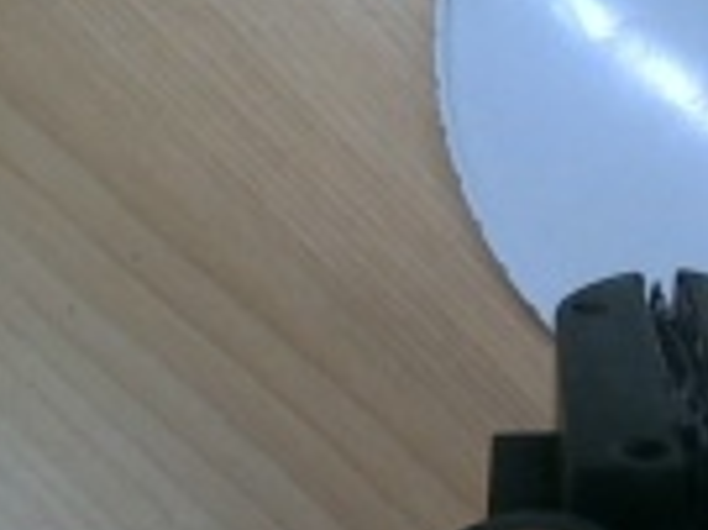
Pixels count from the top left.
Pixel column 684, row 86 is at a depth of 0.220 m.
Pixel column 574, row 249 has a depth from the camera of 0.221 m.
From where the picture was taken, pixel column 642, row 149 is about 0.220 m away.
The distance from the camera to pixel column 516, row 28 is 0.229 m.
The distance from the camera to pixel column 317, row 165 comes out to 0.251 m.
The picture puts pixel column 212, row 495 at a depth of 0.252 m.
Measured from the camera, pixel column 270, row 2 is 0.258 m away.
